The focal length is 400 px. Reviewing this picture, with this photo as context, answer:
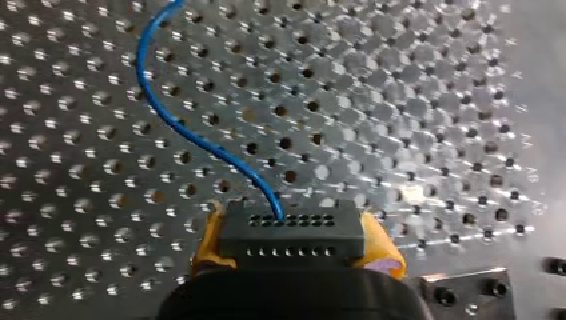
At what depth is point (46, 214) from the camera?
23.3 centimetres

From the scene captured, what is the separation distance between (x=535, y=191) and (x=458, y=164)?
0.049 meters

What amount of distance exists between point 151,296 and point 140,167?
7.5cm

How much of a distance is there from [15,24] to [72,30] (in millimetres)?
34

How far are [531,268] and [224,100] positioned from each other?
20.7 cm

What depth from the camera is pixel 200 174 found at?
0.236 meters

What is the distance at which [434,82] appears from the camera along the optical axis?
0.239m

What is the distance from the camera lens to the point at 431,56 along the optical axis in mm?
239

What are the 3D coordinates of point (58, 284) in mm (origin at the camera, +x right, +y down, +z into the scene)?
(-130, 65, 232)

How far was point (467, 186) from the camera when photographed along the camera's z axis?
9.39 inches

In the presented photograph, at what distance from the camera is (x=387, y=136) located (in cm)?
23.8

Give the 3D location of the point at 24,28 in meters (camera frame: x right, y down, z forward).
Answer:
(-0.151, -0.083, 0.233)

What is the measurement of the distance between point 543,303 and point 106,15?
1.010ft

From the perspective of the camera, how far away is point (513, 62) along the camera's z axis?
0.789 ft

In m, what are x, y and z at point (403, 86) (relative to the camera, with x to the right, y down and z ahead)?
(0.070, -0.050, 0.238)

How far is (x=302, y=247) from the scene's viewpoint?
113 millimetres

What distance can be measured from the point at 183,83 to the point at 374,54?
0.114 metres

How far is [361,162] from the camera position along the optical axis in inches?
9.34
